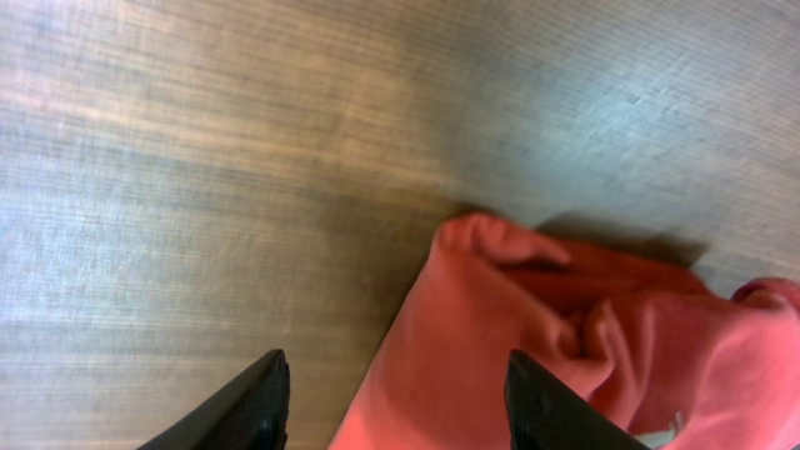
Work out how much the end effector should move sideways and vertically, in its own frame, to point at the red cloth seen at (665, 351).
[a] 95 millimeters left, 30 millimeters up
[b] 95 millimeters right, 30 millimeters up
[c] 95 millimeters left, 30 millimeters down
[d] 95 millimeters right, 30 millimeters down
d

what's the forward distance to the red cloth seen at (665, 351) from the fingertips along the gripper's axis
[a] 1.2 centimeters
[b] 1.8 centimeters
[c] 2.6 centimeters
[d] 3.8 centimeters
d

